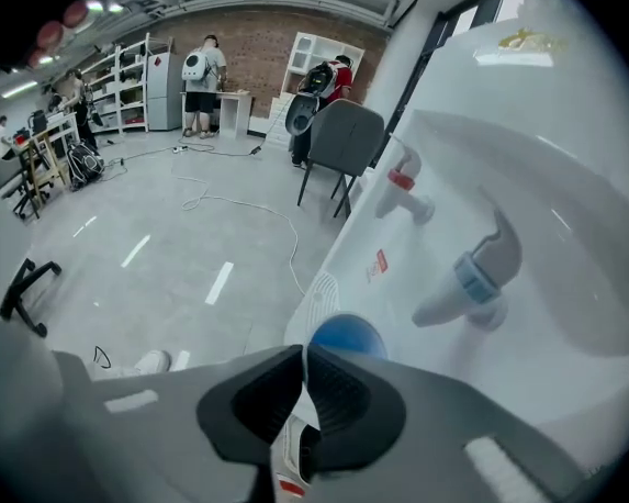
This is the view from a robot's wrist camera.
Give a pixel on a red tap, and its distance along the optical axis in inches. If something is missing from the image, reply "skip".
(x=404, y=190), 5.1 inches
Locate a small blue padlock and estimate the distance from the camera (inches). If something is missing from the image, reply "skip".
skip
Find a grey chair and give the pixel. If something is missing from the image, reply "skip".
(x=344, y=134)
